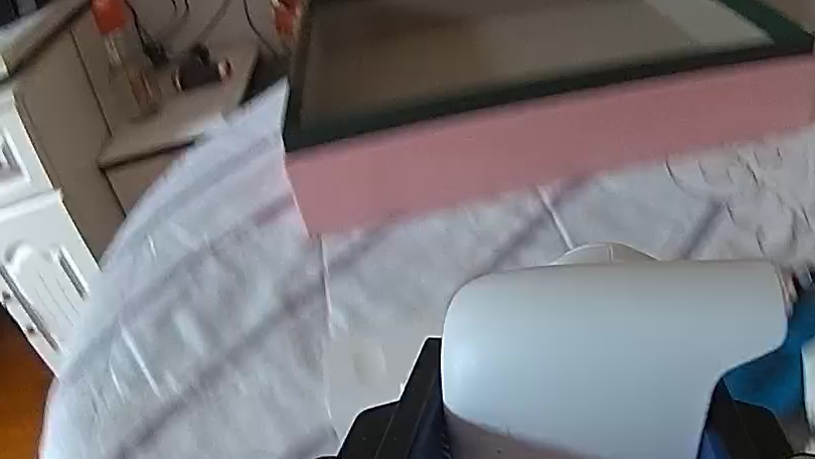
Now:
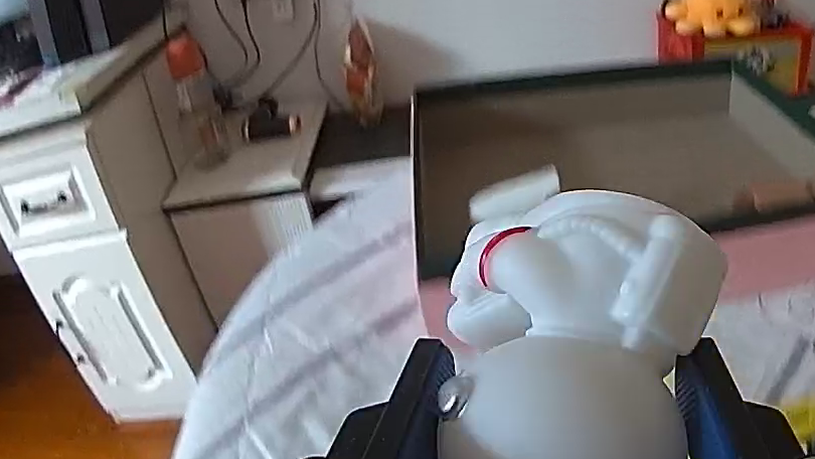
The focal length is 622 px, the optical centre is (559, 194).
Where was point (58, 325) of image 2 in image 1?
[6, 298]
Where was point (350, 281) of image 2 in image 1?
[236, 178]
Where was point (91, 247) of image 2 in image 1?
[29, 211]
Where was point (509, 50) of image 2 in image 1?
out of view
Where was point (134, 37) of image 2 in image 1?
out of view
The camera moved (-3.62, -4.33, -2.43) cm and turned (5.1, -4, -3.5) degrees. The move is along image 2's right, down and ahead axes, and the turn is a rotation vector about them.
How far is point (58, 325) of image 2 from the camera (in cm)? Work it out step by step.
Same point in image 1: (6, 298)
Lens distortion: too large to triangulate
Estimated depth ≈ 90.1 cm
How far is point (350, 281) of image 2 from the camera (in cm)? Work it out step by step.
Same point in image 1: (236, 178)
Lens distortion: too large to triangulate
Estimated depth ≈ 36.3 cm
